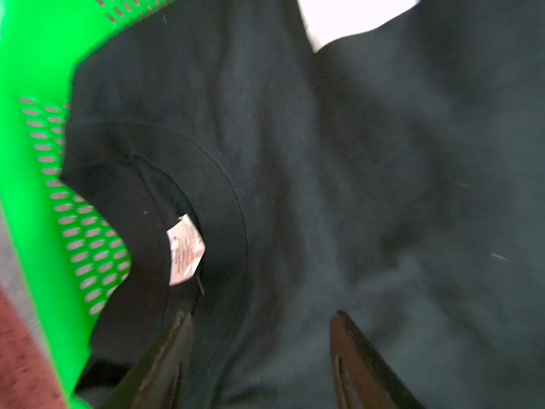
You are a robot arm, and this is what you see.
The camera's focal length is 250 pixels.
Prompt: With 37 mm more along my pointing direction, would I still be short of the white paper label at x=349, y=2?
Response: yep

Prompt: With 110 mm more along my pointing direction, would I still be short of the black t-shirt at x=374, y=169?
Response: nope

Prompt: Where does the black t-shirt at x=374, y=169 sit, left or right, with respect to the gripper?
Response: right

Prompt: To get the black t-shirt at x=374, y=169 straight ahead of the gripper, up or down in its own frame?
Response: up

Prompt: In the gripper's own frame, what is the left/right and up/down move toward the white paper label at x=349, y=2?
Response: 42 mm right, 103 mm up

